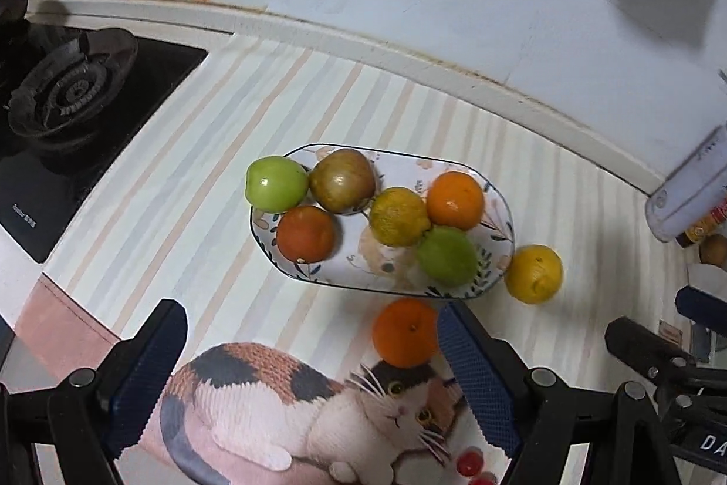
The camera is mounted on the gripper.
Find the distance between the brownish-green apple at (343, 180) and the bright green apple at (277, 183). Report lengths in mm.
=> 62
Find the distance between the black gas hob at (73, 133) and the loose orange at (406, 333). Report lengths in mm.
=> 509
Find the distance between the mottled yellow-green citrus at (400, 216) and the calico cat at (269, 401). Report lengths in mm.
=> 211
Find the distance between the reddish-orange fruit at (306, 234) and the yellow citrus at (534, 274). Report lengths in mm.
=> 224
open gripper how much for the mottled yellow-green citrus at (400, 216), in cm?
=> 5.6
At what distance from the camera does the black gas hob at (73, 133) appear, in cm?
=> 44.6
